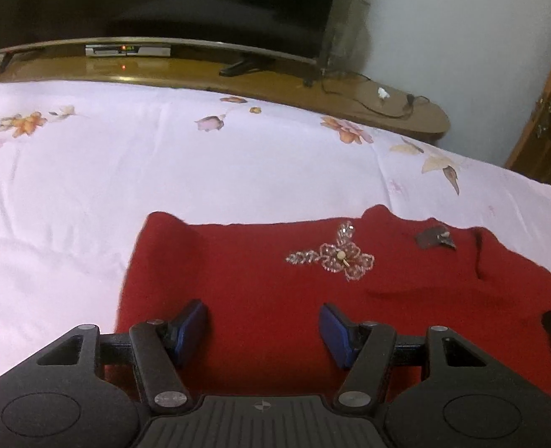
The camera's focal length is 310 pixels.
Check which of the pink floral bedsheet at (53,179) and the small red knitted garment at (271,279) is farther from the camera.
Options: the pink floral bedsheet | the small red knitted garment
the pink floral bedsheet
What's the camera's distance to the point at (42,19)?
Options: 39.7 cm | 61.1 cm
61.1 cm
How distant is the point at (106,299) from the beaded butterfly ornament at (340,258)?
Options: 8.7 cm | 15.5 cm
15.5 cm
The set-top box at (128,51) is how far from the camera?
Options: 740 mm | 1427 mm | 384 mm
740 mm
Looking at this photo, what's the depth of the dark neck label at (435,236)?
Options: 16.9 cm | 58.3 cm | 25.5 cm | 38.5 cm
25.5 cm
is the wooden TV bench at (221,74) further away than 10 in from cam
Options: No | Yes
Yes
